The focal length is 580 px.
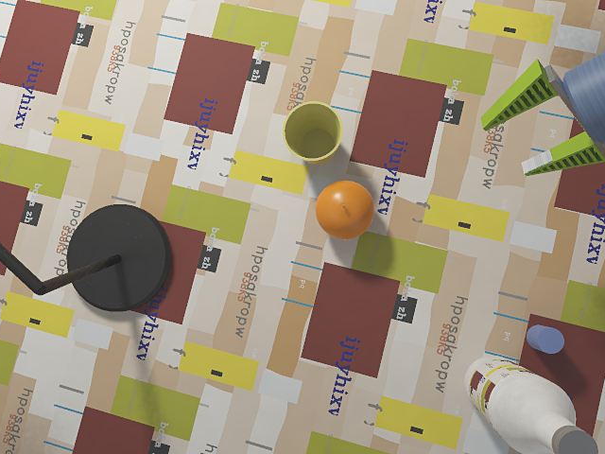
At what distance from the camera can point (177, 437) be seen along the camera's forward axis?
79.4 cm

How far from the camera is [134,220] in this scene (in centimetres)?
81.3

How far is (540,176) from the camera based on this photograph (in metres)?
0.78

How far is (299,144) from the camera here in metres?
0.81

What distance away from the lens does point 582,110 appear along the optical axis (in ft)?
1.77

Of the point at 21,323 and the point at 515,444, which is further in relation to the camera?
the point at 21,323

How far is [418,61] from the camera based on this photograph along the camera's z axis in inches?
31.93

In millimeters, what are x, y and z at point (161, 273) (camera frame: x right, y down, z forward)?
(-196, 65, 801)

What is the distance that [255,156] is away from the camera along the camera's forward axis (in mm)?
822

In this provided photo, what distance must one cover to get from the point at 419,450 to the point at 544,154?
0.41 m

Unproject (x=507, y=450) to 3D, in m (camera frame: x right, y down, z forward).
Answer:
(0.263, 0.288, 0.748)

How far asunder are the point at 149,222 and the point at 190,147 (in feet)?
0.41

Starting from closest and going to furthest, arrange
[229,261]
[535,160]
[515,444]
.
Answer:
[515,444]
[535,160]
[229,261]

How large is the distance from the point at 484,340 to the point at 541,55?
0.40m

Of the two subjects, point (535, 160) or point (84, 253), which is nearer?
point (535, 160)

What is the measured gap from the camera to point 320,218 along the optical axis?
74.7cm

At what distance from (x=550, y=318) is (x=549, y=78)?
35.0 cm
